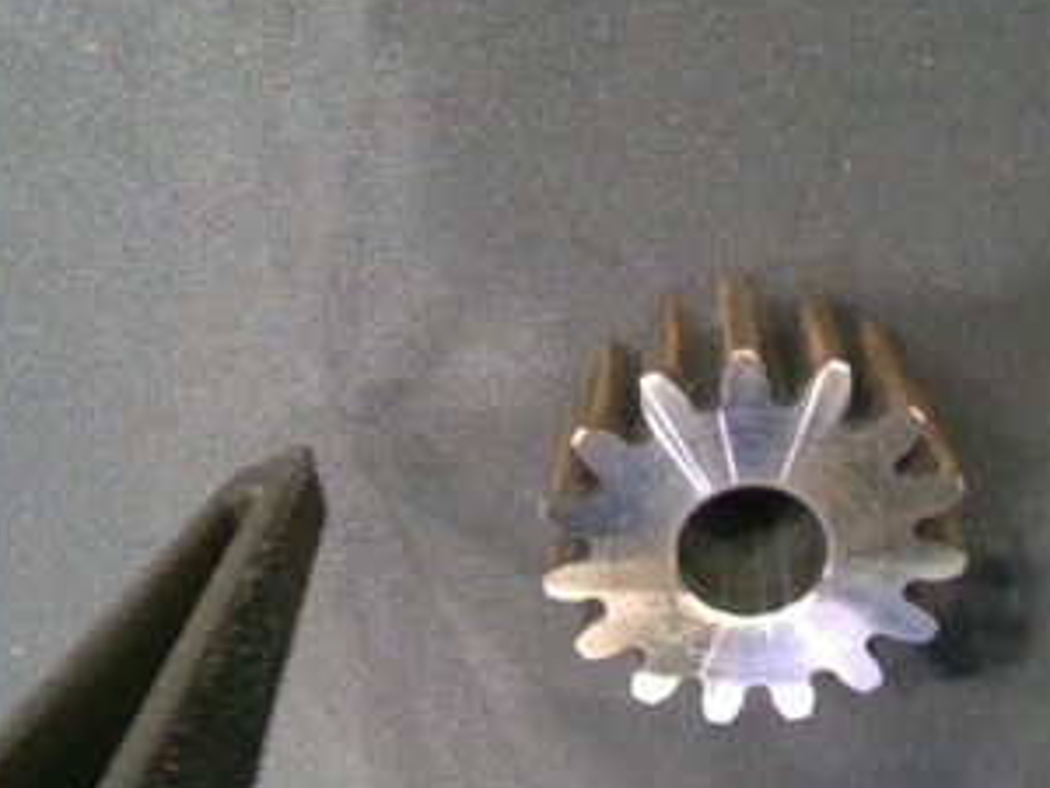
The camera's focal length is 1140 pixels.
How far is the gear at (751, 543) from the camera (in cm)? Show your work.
Real span ~ 4.5 cm
Edges: (705, 711), (819, 299)
Apparent span = sqrt((819 - 705)**2 + (711 - 299)**2) = 427 px
Depth = focal length * real span / apparent span = 1140 * 4.5 / 427 = 12.0 cm
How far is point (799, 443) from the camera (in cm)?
11.1
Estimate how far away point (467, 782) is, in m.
0.166
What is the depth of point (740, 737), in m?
0.160
